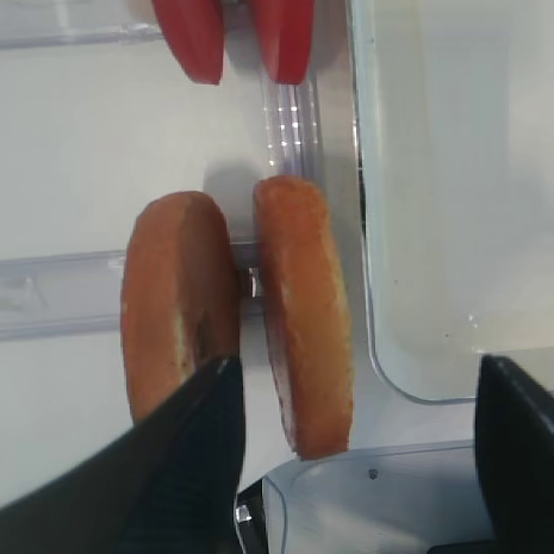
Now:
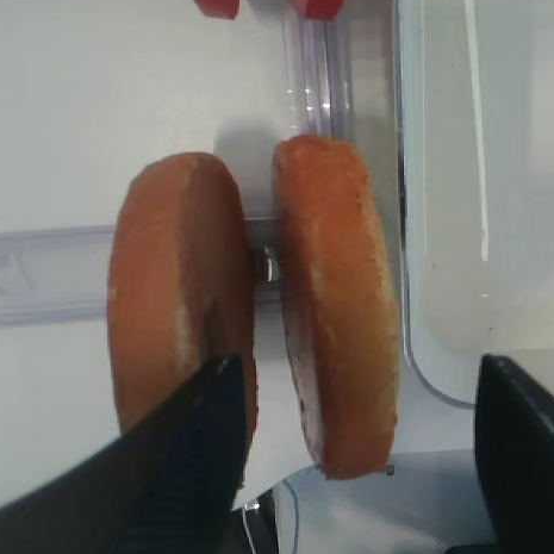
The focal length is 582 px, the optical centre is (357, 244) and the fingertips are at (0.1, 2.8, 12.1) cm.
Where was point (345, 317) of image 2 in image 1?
[308, 323]
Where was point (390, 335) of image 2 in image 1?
[345, 337]
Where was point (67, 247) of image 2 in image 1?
[77, 269]
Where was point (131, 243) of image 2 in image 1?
[138, 268]
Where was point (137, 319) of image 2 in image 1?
[144, 328]
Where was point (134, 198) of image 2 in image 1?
[139, 231]
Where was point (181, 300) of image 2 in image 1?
[179, 312]
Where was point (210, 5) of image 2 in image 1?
[197, 74]
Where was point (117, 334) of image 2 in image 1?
[128, 340]
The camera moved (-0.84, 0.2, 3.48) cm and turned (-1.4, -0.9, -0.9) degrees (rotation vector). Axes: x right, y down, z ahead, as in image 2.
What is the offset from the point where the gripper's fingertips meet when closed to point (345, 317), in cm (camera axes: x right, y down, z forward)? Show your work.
Match in image 1: (308, 323)
Lens distortion: small
With the camera's turn undone = (308, 323) rotated by (1.4, 0.9, 0.9) degrees = (316, 308)
Shift in x = 316 - 345 = -29 px
Pixels from centre = 316 - 357 = -41 px
Depth = (focal length * move right - pixels from centre * move ahead) / shift = (582 * (-0.84) - (-41) * 3.48) / (-29) = (-488.88 - (-142.68)) / (-29) = -346.2 / (-29) = 11.9 cm
Right of the camera = (x - centre x) * depth / focal length = (345 - 357) * 11.9 / 582 = -0.2 cm
Down from the camera = (y - centre y) * depth / focal length = (317 - 244) * 11.9 / 582 = 1.5 cm
From the fingertips = (right, down, depth) - fingertips = (-0.2, 1.5, 11.9) - (0.1, 2.8, 12.1) = (-0.3, -1.3, -0.2) cm
Between the fingers? maybe
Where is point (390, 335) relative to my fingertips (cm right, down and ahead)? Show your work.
Match in image 1: (345, 337)
Lens distortion: small
With the camera's turn undone = (345, 337) rotated by (1.4, 0.9, 0.9) degrees = (353, 322)
Shift in x = 353 - 390 = -37 px
Pixels from centre = 353 - 357 = -4 px
Depth = (focal length * move right - pixels from centre * move ahead) / shift = (582 * (-0.84) - (-4) * 3.48) / (-37) = (-488.88 - (-13.92)) / (-37) = -474.96 / (-37) = 12.8 cm
Right of the camera = (x - centre x) * depth / focal length = (390 - 357) * 12.8 / 582 = 0.7 cm
Down from the camera = (y - centre y) * depth / focal length = (335 - 244) * 12.8 / 582 = 2.0 cm
From the fingertips = (right, down, depth) - fingertips = (0.7, 2.0, 12.8) - (0.1, 2.8, 12.1) = (0.6, -0.8, 0.7) cm
Between the fingers? maybe
